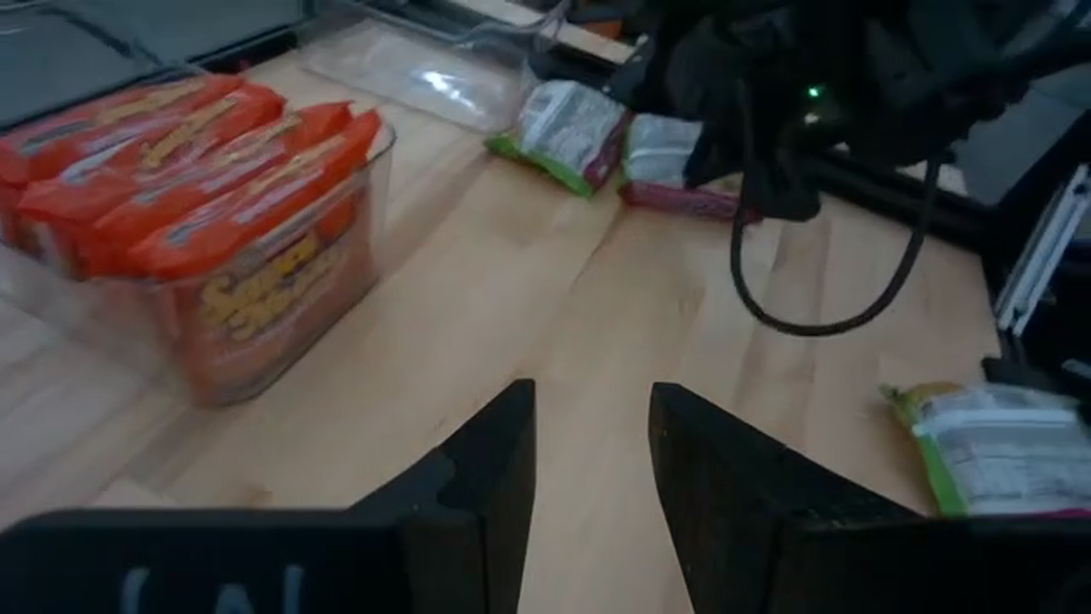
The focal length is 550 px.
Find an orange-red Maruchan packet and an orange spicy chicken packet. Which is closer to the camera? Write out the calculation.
Orange-red Maruchan packet: at (270, 144), depth ~ 28.0 cm
Orange spicy chicken packet: at (259, 263), depth ~ 25.2 cm
Comparison: 25.2 < 28.0
Answer: orange spicy chicken packet
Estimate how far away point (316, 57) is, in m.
0.565
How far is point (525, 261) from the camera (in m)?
0.423
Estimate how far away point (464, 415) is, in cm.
32.6
